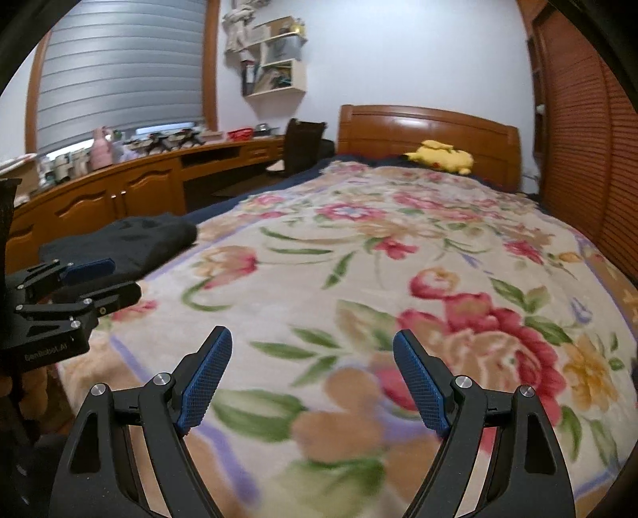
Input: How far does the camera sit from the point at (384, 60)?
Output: 1.397 m
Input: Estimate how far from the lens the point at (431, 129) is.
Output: 1.450 m
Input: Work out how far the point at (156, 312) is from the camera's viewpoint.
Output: 0.307 m
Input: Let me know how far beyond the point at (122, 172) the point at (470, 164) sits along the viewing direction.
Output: 0.432 m
